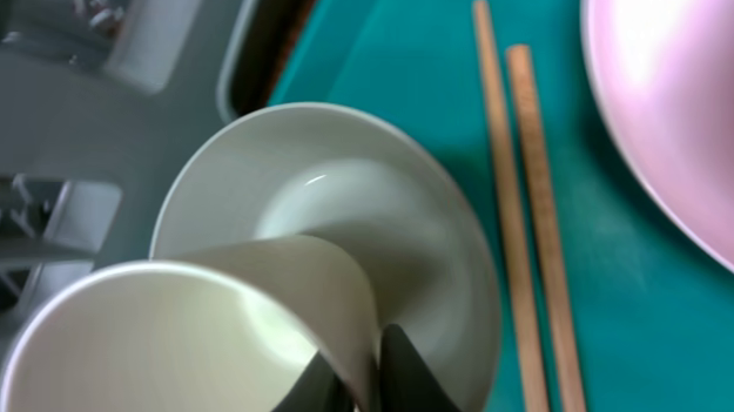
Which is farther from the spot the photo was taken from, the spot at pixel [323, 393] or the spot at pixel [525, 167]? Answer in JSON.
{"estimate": "spot at pixel [525, 167]"}
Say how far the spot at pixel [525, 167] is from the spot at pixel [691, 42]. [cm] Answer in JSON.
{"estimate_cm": 5.8}
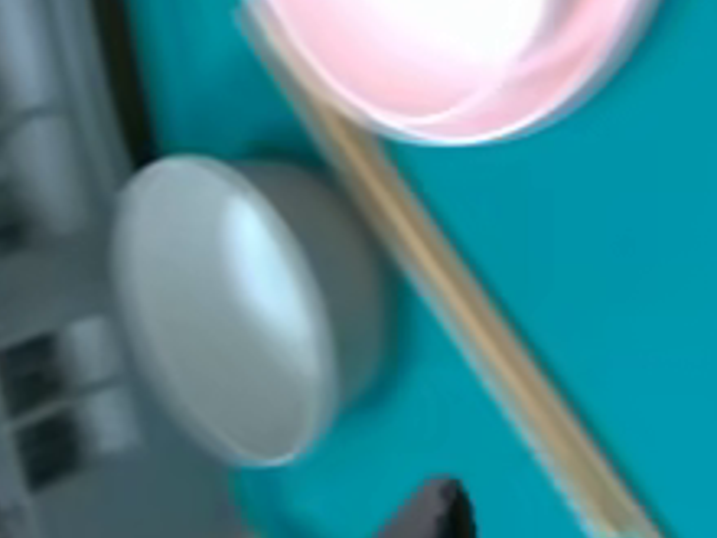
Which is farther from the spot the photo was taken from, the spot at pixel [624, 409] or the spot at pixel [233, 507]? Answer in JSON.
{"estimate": "spot at pixel [233, 507]"}
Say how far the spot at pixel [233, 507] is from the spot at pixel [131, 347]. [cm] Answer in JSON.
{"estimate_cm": 9.3}
